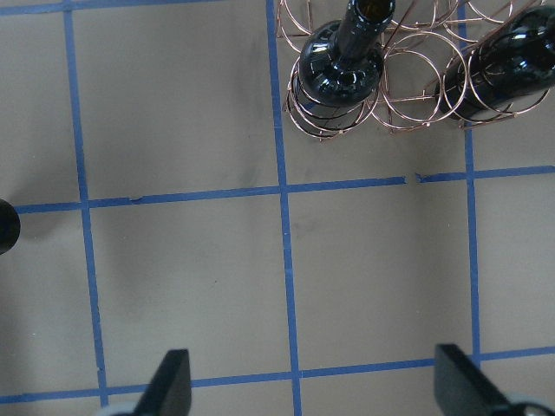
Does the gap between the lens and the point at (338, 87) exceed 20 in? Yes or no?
No

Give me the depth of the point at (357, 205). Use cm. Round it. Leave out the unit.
51

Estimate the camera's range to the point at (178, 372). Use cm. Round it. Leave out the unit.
13

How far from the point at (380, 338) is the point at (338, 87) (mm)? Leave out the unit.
341

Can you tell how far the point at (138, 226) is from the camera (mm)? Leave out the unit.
500

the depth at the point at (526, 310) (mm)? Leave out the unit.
527

